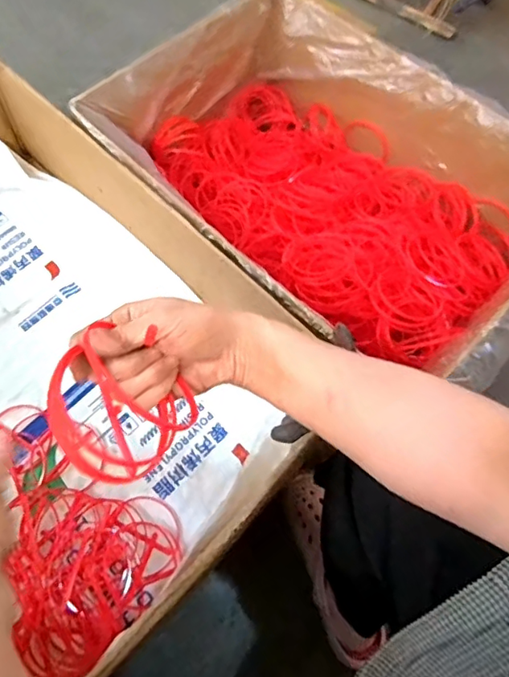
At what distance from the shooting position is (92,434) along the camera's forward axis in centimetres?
65.6

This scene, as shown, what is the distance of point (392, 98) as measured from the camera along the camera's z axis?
0.808 metres

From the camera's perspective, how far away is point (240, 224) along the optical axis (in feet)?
2.542

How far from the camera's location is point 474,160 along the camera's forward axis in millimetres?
797

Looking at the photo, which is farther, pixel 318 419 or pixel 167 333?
pixel 318 419

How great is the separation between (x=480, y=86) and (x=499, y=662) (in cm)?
143.2

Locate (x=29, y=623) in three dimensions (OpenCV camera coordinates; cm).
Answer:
(-23.6, 29.6, 56.3)

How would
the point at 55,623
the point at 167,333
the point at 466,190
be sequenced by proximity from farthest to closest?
the point at 466,190
the point at 55,623
the point at 167,333

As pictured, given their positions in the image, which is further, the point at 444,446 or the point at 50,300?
the point at 50,300

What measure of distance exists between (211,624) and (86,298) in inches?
19.14

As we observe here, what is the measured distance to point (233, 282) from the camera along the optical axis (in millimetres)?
602

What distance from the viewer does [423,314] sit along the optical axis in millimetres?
746

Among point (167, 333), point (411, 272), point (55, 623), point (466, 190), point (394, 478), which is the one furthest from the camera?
point (466, 190)

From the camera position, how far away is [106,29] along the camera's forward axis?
50.39 inches

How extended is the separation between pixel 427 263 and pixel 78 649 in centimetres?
62.7

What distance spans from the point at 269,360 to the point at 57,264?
49.6 cm

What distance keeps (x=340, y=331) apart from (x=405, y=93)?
45.0 cm

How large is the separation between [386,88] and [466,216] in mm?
233

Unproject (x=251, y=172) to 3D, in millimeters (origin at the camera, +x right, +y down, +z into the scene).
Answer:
(-7, -282, 884)

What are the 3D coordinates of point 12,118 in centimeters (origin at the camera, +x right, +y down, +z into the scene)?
(-36.4, -33.2, 75.4)

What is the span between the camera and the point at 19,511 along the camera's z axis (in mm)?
609

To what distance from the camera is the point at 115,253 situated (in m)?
0.762
